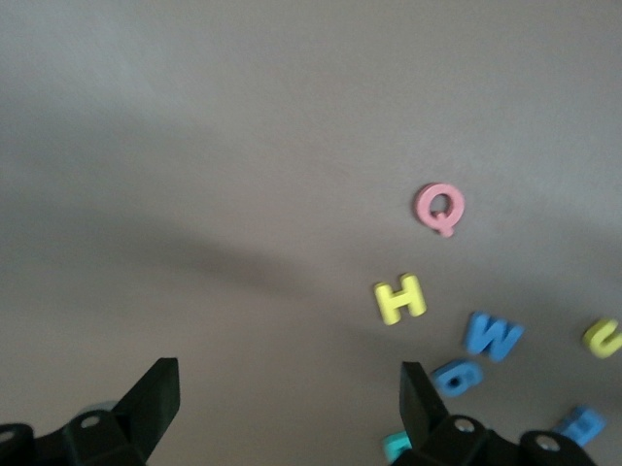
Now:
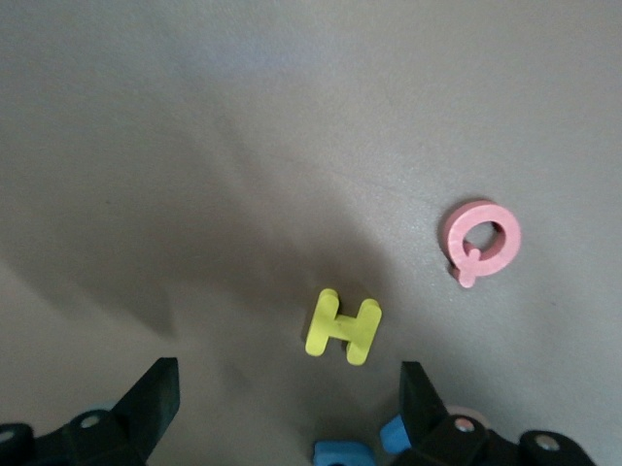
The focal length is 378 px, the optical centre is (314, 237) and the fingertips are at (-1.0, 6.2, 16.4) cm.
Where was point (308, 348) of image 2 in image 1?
[387, 322]
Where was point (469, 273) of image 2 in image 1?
[446, 227]
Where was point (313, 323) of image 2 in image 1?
[381, 307]
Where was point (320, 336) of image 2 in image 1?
[390, 311]
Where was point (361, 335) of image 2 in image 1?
[413, 296]
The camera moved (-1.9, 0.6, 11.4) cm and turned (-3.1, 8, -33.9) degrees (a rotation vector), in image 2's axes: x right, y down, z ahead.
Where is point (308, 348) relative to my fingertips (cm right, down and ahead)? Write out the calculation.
Match in image 1: (387, 322)
Lens distortion: small
Without the rotation = (387, 322) rotated by (3.1, -8, 33.9) degrees = (283, 312)
Shift in y = 312 - 348 = -36 px
Pixels from centre = 312 - 237 = 75 px
Depth = (focal length * move down - pixels from centre * move ahead) / shift = (378 * 0.6 - 75 * 11.4) / (-36) = (226.8 - 855) / (-36) = -628.2 / (-36) = 17.5 cm
Right of the camera = (x - centre x) * depth / focal length = (308 - 314) * 17.5 / 378 = -0.3 cm
Down from the camera = (y - centre y) * depth / focal length = (348 - 237) * 17.5 / 378 = 5.1 cm
From the fingertips = (right, down, depth) - fingertips = (-0.3, 5.1, 17.5) - (-1.0, 6.2, 16.4) = (0.7, -1.1, 1.1) cm
Would closing now pinch that exact spot? maybe
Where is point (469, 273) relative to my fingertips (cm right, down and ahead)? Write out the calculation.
Match in image 1: (446, 227)
Lens distortion: small
Without the rotation = (446, 227) rotated by (3.1, -8, 33.9) degrees = (382, 266)
Shift in x = 382 - 469 = -87 px
Pixels from centre = 382 - 314 = 68 px
Depth = (focal length * move right - pixels from centre * move ahead) / shift = (378 * (-1.9) - 68 * 11.4) / (-87) = (-718.2 - 775.2) / (-87) = -1493.4 / (-87) = 17.2 cm
Right of the camera = (x - centre x) * depth / focal length = (469 - 314) * 17.2 / 378 = 7.1 cm
Down from the camera = (y - centre y) * depth / focal length = (273 - 237) * 17.2 / 378 = 1.6 cm
From the fingertips = (right, down, depth) - fingertips = (7.1, 1.6, 17.2) - (-1.0, 6.2, 16.4) = (8.1, -4.6, 0.8) cm
Would closing now pinch that exact spot? no
